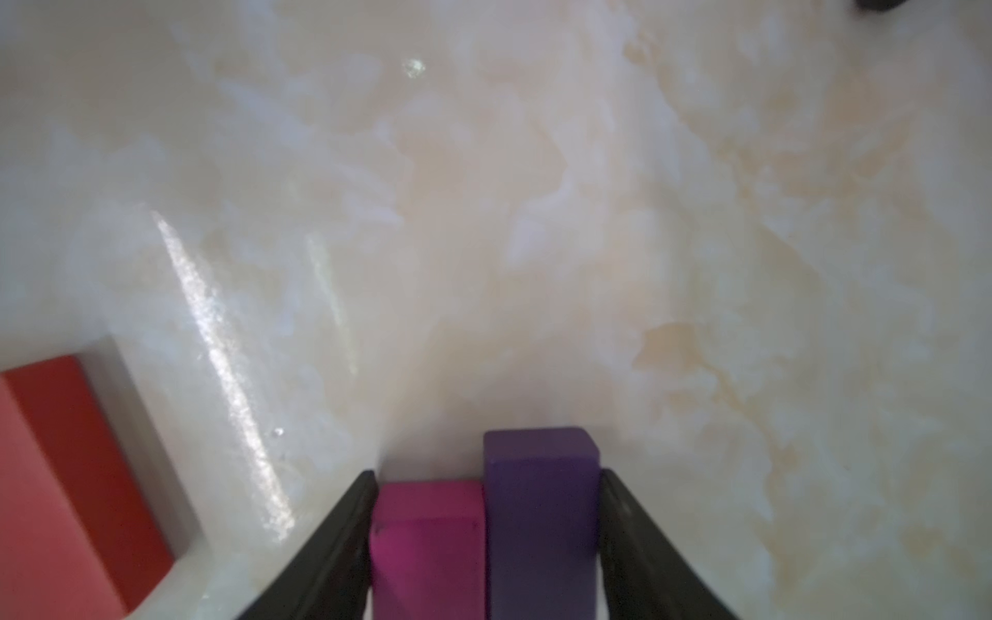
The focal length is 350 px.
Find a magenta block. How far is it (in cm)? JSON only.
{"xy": [427, 536], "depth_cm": 8.3}
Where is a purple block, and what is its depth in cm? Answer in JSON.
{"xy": [539, 509], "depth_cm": 8.7}
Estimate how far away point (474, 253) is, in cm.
9.5
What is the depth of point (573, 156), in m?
0.095
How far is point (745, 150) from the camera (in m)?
0.100
